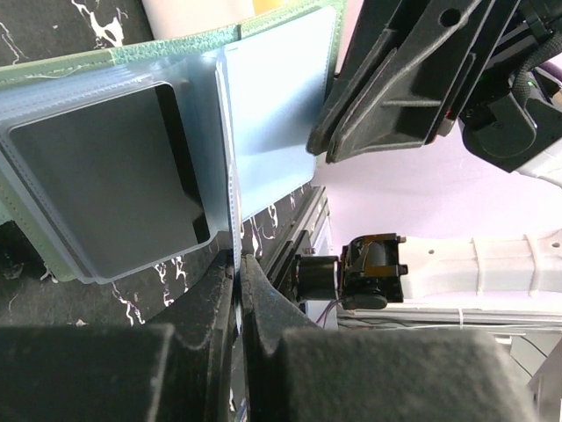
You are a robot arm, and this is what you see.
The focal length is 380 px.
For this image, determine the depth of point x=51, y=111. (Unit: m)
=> 0.105 m
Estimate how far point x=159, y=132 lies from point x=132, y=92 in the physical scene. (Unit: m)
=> 0.016 m
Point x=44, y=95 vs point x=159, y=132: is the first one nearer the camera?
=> yes
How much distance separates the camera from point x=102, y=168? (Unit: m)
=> 0.122 m
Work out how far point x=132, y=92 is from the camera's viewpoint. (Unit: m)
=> 0.115 m
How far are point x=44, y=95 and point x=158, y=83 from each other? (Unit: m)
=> 0.033 m
